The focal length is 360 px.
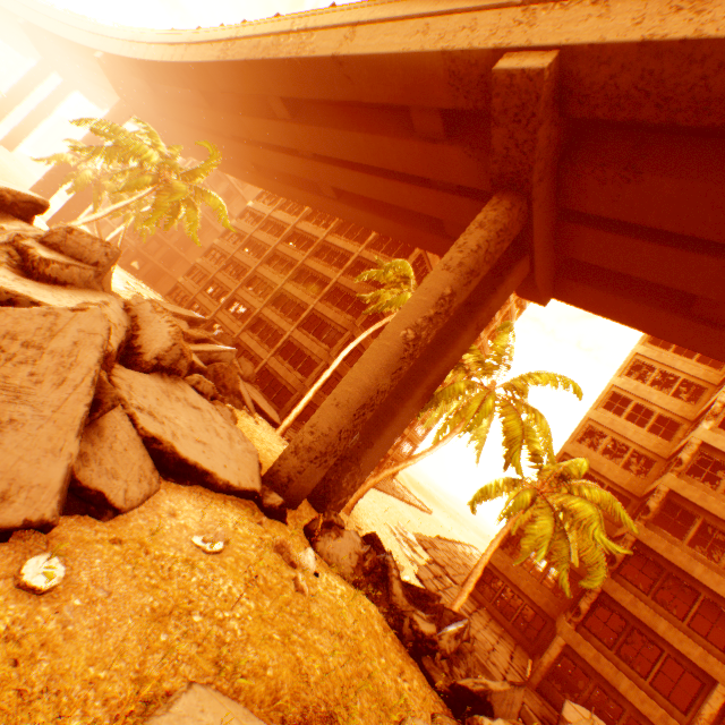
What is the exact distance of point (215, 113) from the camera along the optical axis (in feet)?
95.6

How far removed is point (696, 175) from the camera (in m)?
10.3

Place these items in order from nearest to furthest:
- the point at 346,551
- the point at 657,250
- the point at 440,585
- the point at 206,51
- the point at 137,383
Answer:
the point at 137,383
the point at 346,551
the point at 657,250
the point at 440,585
the point at 206,51

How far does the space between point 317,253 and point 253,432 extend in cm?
2246

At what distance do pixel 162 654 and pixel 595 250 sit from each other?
17.6 metres

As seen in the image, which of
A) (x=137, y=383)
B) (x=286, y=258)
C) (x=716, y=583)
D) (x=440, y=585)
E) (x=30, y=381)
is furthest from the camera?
(x=286, y=258)

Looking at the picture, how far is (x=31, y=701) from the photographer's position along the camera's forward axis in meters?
3.44

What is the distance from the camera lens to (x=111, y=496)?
614 centimetres

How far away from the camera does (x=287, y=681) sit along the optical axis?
5023 millimetres

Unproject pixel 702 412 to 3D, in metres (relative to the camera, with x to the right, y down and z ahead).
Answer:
(20.22, 2.99, 21.53)

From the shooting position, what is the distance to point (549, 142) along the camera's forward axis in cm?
1169

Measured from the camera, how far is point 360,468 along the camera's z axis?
1409 centimetres

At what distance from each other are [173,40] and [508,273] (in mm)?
32253

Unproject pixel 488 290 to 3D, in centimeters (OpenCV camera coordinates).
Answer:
(520, -296, 1493)

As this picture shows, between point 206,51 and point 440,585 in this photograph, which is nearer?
point 440,585

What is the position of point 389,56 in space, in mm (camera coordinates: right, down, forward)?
(1003, -11544, 13656)

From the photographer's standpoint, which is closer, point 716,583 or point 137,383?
point 137,383

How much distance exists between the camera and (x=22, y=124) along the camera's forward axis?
5038 cm

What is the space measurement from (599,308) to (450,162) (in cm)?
981

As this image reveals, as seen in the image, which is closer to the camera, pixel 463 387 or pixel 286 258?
pixel 463 387

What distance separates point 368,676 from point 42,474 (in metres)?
6.08

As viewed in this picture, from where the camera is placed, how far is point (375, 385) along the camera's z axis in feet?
39.4

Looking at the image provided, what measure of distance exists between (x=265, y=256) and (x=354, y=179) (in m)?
16.4
